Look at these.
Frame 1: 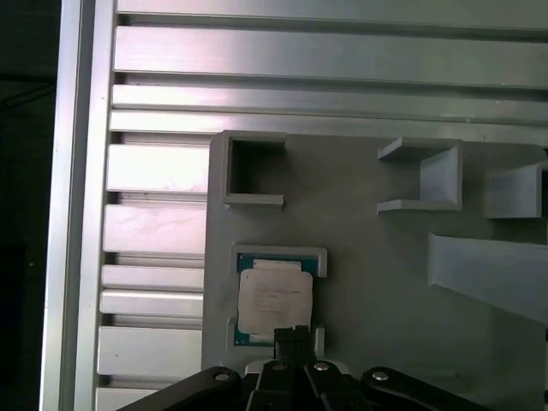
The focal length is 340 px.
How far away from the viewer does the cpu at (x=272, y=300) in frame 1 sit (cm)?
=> Approx. 20.0cm
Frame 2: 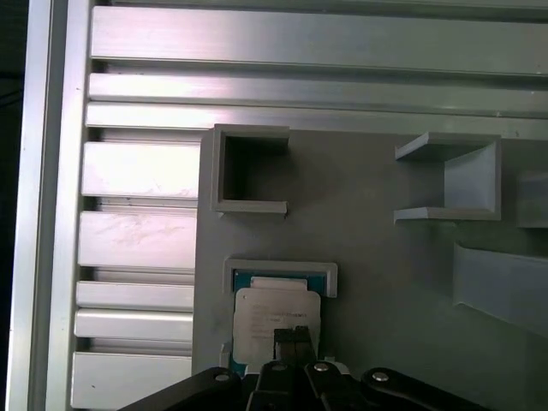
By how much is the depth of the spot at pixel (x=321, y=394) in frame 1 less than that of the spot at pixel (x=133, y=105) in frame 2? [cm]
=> 10.2cm
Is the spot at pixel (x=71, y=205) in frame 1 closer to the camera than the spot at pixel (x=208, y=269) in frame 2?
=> No
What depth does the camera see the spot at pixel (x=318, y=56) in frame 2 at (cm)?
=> Approx. 19.6cm
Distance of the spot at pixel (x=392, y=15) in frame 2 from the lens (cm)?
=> Approx. 19.8cm
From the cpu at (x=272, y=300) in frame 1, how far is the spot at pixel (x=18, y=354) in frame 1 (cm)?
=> Approx. 123.0cm
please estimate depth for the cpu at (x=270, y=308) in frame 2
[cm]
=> Approx. 17.0cm
